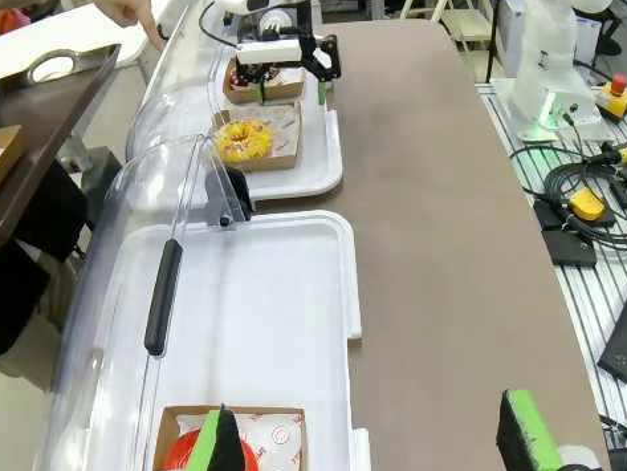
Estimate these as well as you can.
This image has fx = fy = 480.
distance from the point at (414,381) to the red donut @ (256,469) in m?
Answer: approx. 0.182 meters
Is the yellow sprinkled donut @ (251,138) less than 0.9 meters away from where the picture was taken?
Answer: yes
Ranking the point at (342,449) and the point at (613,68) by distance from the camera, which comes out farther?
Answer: the point at (613,68)
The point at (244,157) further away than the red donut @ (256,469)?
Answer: yes
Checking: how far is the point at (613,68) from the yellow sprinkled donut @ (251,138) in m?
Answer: approx. 2.891 meters
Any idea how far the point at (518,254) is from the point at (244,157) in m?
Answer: approx. 0.395 meters
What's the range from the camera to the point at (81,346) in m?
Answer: approx. 0.345 meters
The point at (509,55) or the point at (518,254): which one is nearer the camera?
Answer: the point at (518,254)
